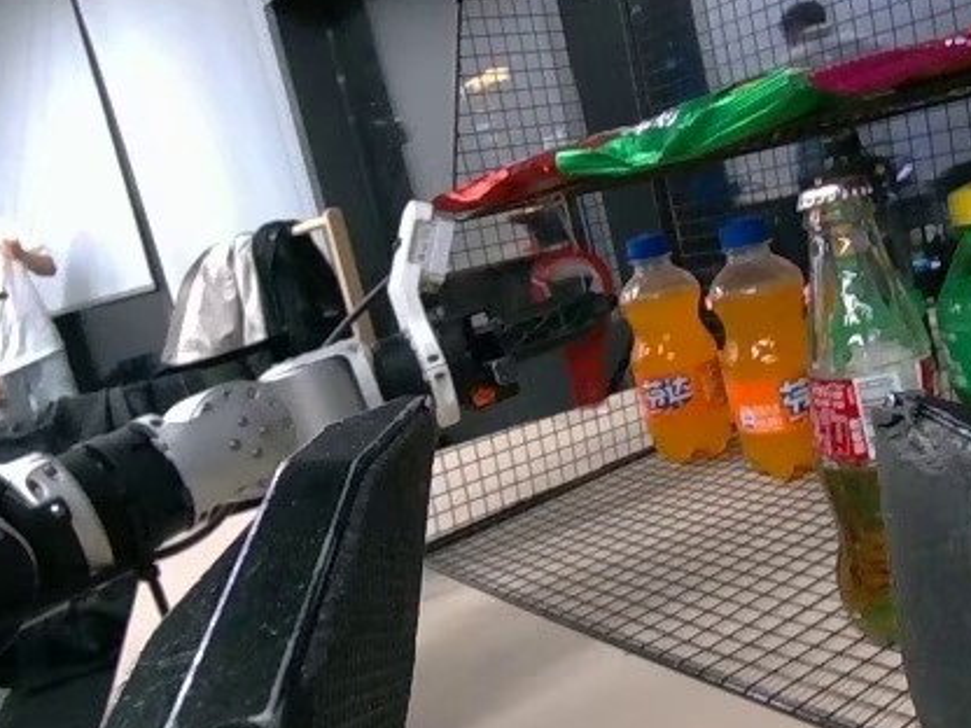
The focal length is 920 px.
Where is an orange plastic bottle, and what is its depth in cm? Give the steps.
Pixel: (675, 358)
Edges: (650, 233), (693, 458)
Size in pixels = sqrt((693 - 650)^2 + (458 - 233)^2) = 229 px
True size ≈ 15.8 cm
Depth = focal length * true size / size in pixels = 920 * 15.8 / 229 = 63.5 cm
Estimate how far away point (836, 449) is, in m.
0.357
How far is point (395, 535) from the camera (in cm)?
8.2
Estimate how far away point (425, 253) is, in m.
0.469
